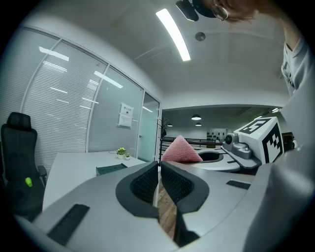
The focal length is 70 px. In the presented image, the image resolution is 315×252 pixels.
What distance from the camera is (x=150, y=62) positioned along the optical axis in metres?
2.033

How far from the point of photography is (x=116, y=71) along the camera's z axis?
1.182m

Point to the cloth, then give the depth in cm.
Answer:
[180,150], 11.0 cm

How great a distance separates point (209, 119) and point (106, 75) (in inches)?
172.62

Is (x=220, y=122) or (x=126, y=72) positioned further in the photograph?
(x=220, y=122)

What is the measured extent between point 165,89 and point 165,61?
109.6 cm

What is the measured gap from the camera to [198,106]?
2.208m

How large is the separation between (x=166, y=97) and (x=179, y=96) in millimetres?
528

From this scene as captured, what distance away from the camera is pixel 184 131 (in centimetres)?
399.0

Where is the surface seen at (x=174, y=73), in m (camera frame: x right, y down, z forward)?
(0.619, -1.940, 2.461)

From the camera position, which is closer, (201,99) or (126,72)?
(126,72)

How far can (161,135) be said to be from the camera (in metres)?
2.436

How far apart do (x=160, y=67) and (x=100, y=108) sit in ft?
7.805

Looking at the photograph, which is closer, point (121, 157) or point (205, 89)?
point (121, 157)

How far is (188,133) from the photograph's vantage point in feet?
12.806

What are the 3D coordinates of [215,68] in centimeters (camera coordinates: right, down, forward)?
(195.7, -193.8, 179.2)

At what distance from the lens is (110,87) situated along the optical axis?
3.743 ft

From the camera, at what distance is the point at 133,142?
1673 millimetres
